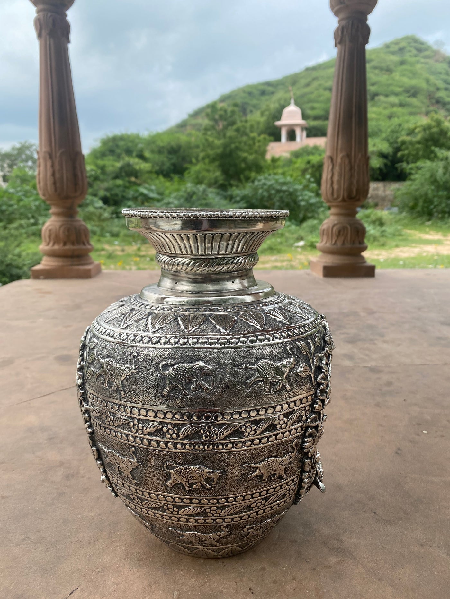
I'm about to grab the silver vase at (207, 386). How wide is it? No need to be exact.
284 millimetres
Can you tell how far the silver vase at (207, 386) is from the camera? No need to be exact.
783 millimetres
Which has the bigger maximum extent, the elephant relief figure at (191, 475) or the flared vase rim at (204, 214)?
the flared vase rim
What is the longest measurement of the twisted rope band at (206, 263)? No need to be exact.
118 millimetres
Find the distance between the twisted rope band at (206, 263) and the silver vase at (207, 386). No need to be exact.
147 millimetres
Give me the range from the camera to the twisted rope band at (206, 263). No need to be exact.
837 millimetres
